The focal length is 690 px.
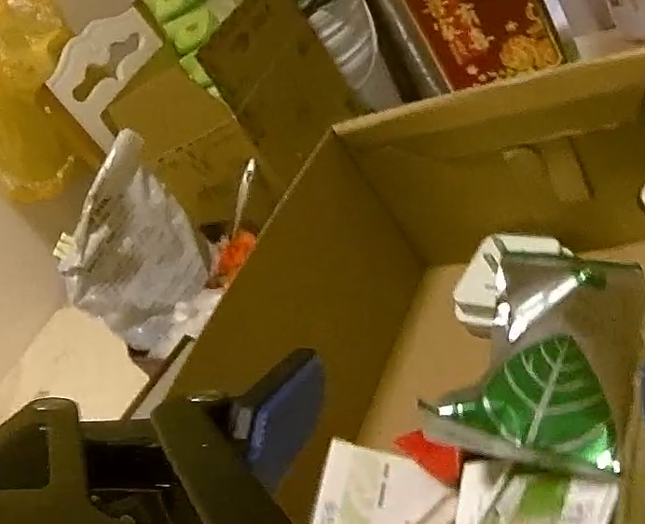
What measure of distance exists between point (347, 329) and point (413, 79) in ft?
4.70

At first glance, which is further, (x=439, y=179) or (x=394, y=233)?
(x=394, y=233)

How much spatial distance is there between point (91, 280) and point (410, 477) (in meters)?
0.90

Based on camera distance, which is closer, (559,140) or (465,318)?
(559,140)

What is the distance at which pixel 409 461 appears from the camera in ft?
1.07

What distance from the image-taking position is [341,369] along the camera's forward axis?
0.41 m

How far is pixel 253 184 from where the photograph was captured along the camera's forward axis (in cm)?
120.8

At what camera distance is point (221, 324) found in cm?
34.5

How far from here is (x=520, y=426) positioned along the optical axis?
0.25 metres

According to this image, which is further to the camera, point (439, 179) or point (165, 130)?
point (165, 130)

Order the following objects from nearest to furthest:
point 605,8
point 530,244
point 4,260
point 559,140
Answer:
point 559,140
point 530,244
point 605,8
point 4,260

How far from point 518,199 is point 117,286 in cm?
86.7

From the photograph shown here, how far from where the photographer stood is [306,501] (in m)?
0.37

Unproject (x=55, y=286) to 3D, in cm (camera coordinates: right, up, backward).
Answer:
(-66.8, -7.1, -164.9)

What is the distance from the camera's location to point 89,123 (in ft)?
4.43

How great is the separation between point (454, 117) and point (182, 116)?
86.9 cm

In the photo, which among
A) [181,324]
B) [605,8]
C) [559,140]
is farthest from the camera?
[181,324]

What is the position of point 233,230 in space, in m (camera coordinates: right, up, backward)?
(-0.152, 0.051, -1.187)

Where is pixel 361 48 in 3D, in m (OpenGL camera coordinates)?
(0.078, 0.483, -1.536)

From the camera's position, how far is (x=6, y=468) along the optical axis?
79 millimetres

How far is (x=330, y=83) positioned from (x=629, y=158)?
1148mm

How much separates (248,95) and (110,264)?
37.0cm

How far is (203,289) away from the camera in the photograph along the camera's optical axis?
1147mm
